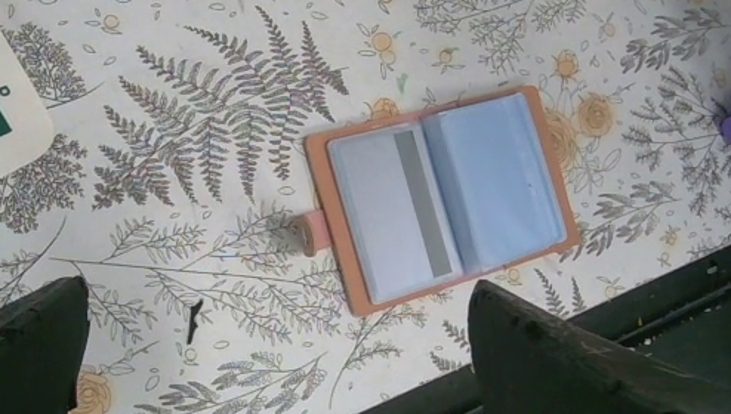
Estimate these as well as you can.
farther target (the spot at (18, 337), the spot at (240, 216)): the spot at (240, 216)
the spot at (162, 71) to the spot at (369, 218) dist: 138 mm
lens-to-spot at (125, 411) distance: 299 mm
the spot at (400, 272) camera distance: 361 mm
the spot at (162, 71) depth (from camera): 327 mm
